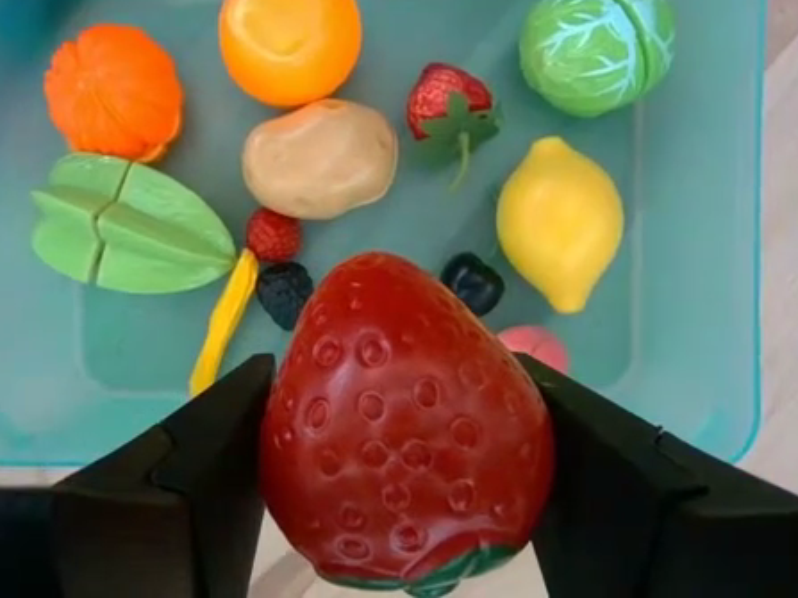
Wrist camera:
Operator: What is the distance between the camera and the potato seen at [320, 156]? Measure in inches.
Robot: Approximately 8.1 in.
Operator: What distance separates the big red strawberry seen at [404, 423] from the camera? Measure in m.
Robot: Estimated at 0.071 m.
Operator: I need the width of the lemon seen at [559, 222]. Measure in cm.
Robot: My estimate is 4.5 cm.
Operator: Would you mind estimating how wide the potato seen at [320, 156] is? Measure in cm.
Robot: It measures about 4.1 cm.
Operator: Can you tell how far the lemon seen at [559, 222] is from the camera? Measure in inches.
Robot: It's 7.8 in away.
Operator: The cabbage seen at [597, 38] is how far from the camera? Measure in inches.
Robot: I'd say 7.5 in.
